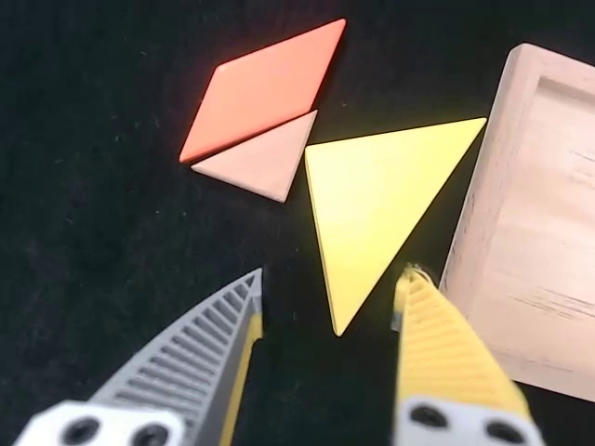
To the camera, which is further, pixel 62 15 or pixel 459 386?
pixel 62 15

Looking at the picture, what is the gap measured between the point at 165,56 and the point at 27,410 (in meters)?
0.133

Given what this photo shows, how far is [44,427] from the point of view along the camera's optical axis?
6.9 cm

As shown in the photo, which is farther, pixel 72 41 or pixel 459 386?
pixel 72 41

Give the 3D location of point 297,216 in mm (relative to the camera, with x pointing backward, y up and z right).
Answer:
(-153, 0, 4)

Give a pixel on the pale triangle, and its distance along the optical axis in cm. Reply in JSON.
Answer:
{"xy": [261, 163], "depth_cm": 14.5}

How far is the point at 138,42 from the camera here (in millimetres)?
148

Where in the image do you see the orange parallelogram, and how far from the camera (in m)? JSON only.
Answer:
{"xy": [265, 87], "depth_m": 0.143}

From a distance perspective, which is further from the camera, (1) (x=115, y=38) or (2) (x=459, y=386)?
(1) (x=115, y=38)

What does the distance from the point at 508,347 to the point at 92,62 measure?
181mm

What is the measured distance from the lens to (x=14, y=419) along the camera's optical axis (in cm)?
14.7

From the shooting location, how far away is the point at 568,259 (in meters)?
0.160

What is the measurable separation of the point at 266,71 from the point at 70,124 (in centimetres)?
7.0

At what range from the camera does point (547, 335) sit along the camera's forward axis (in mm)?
160

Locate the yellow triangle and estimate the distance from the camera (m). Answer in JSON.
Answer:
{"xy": [380, 204], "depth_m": 0.148}

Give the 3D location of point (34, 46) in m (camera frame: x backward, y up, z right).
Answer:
(-0.145, 0.058, -0.086)

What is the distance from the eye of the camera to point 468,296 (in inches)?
6.11

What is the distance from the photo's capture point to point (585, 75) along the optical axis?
15.6 cm

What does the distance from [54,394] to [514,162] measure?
0.607 ft

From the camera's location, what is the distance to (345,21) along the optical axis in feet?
0.503
